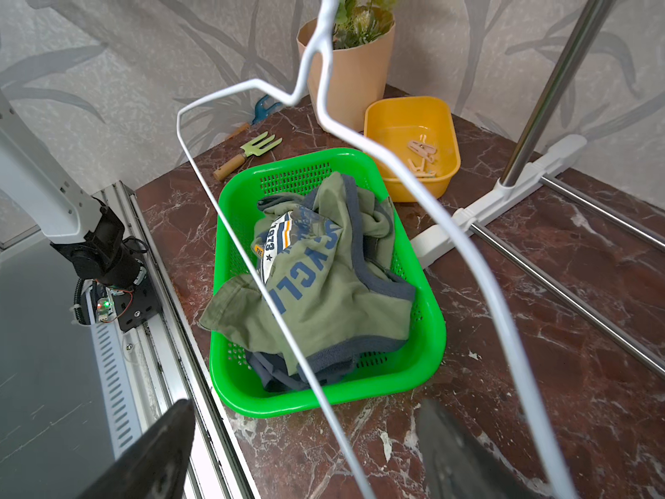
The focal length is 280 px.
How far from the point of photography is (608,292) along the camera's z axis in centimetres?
43.0

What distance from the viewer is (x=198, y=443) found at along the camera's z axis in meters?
0.348

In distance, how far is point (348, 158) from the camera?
1.621 feet

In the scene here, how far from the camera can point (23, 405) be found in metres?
0.381

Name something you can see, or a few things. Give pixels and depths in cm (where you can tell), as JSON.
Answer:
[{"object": "green basket", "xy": [430, 352], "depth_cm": 30.3}, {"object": "clothespins", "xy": [422, 149], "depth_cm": 60.1}, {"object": "white wire hanger", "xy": [488, 277]}, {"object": "yellow tub", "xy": [406, 101], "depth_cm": 62.6}]

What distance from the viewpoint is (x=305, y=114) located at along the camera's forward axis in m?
0.746

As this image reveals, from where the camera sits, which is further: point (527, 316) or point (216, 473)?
point (527, 316)

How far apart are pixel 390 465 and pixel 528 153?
424 millimetres

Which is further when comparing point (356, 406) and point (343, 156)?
point (343, 156)

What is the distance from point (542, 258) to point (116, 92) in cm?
86.3

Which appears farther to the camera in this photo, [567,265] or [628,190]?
[628,190]

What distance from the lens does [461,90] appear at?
671 mm

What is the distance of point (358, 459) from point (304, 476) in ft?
0.218

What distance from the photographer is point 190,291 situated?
476 mm

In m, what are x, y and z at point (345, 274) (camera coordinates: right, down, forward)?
(0.012, 0.026, 0.317)

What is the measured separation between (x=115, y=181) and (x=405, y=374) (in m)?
0.777

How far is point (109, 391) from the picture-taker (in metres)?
0.387

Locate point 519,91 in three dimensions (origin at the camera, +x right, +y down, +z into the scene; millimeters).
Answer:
(359, -287, 589)
